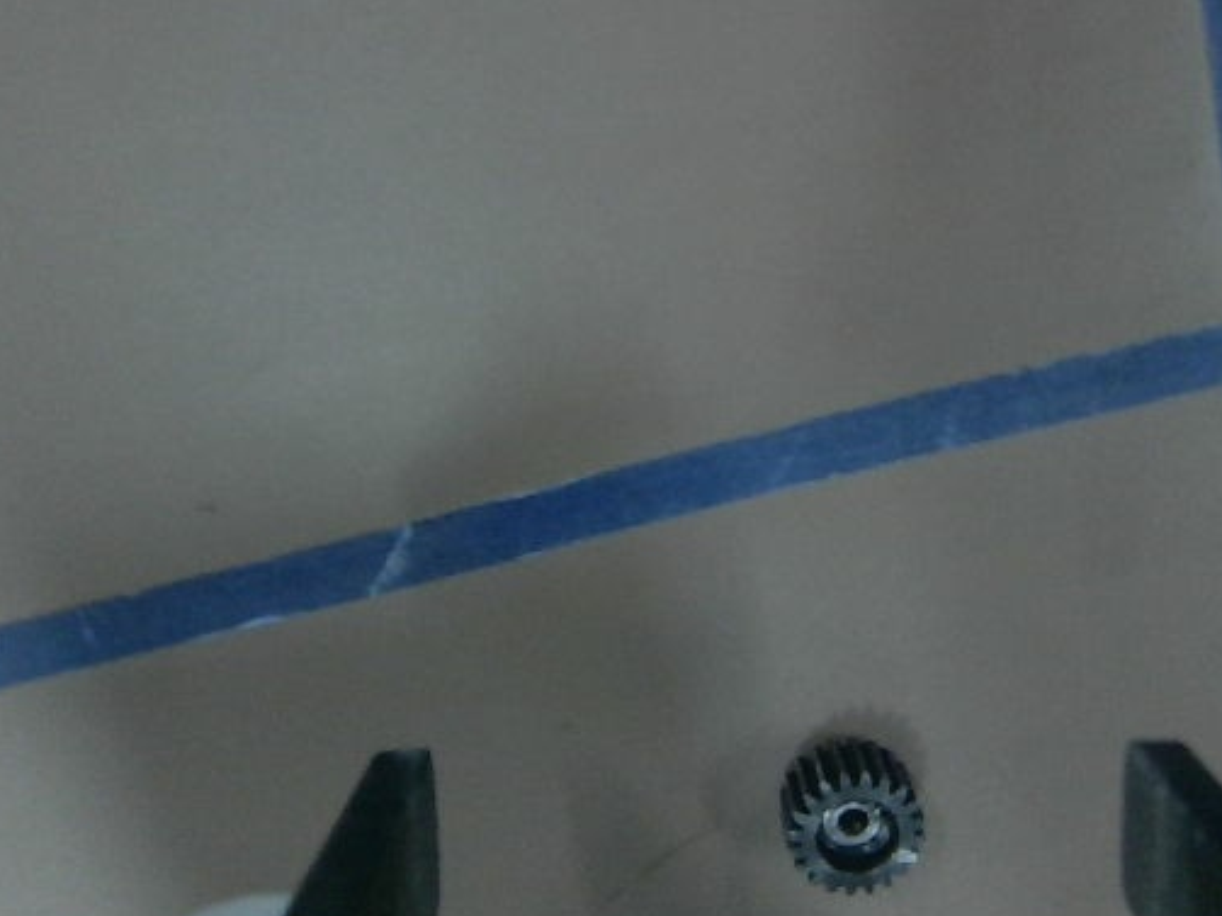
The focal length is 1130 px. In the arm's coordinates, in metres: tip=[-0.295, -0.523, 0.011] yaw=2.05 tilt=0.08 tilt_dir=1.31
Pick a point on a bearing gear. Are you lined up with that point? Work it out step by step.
Bearing gear: pixel (853, 817)
Going straight down, the gripper lands at: (753, 700)
Gap right in the image: about 0.015 m
Gap up in the image: about -0.020 m
Image right, in the arm's axes = (cos(yaw), sin(yaw)) = (cos(2.05), sin(2.05)) = (-0.461, 0.887)
Image up, in the arm's axes = (-sin(yaw), cos(yaw)) = (-0.887, -0.461)
Move = gap right * image right + gap up * image up = 0.015 * (-0.461, 0.887) + (-0.020) * (-0.887, -0.461) = (0.011, 0.023) m
Goal = tip + move = (-0.295, -0.523) + (0.011, 0.023) = (-0.284, -0.500) m
Length of the move = sqrt(0.011^2 + 0.023^2) = 0.025 m
Lined up (within 0.02 m)? 0.025 >= 0.02, so no
